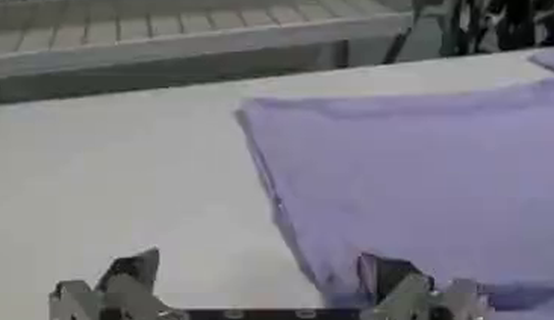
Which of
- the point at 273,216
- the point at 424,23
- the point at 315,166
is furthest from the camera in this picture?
the point at 424,23

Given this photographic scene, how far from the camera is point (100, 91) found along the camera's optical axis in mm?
1179

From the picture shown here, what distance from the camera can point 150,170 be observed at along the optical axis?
373mm

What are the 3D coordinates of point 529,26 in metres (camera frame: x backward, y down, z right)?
(-1.216, -0.314, 0.588)

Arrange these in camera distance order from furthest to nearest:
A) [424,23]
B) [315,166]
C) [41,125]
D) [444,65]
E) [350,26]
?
1. [424,23]
2. [350,26]
3. [444,65]
4. [41,125]
5. [315,166]

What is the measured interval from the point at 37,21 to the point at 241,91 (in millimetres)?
656

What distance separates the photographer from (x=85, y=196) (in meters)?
0.343

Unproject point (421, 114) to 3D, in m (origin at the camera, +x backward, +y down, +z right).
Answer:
(-0.454, -0.041, 0.126)

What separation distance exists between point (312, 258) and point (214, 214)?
7.4 cm

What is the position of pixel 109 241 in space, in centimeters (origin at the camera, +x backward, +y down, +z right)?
(-30.3, 5.0, -10.4)

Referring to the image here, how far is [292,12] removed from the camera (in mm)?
983

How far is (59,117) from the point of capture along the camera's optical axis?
44.7 cm

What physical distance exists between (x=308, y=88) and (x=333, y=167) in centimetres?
15.1

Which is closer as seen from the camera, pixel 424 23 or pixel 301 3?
pixel 301 3

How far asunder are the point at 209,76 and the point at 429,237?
1.001 m

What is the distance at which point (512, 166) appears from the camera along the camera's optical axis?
382 millimetres

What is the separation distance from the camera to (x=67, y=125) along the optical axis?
1.428 feet

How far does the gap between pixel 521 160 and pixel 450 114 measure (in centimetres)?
8.0

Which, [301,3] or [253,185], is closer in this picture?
[253,185]

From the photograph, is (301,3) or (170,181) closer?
(170,181)

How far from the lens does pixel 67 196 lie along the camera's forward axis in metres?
0.342

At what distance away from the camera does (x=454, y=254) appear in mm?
299

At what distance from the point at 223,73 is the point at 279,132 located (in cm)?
86.1
